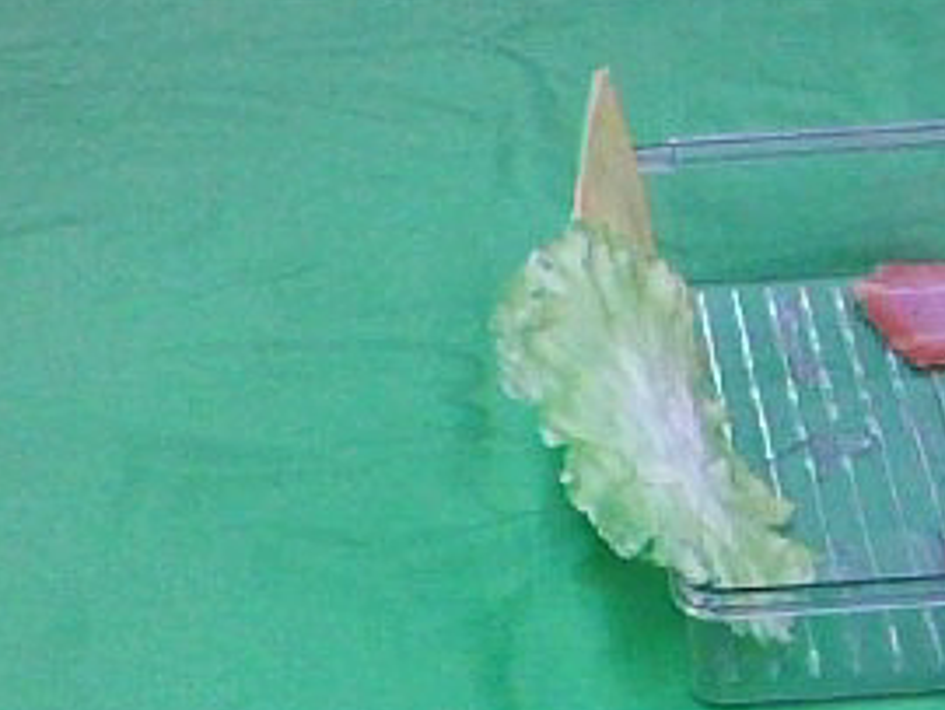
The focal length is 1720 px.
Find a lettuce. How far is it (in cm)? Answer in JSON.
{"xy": [600, 348], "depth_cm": 43.6}
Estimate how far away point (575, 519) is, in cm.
49.4
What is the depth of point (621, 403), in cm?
43.0
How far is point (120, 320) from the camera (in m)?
0.557
